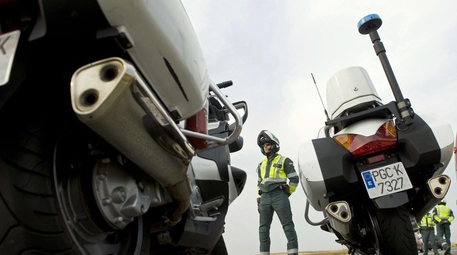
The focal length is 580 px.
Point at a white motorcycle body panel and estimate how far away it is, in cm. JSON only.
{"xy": [312, 177], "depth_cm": 274.7}
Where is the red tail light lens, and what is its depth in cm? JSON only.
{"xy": [370, 141], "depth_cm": 269.2}
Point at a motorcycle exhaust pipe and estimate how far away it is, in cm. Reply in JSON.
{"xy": [134, 124], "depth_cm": 161.0}
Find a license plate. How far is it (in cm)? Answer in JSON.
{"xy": [386, 180], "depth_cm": 264.7}
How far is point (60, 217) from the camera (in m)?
1.66
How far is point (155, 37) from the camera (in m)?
1.64
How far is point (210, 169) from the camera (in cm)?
239.7
